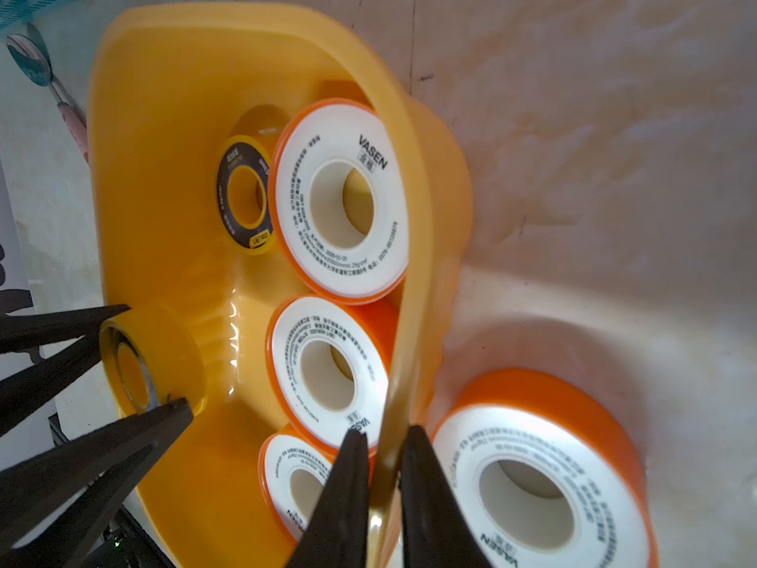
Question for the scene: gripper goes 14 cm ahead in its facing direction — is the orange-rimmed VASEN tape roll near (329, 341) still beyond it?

Nope.

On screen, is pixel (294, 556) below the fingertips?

Yep.

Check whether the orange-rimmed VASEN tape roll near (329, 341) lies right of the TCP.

Nope.

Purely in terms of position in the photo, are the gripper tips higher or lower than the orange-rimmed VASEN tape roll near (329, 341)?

Lower.

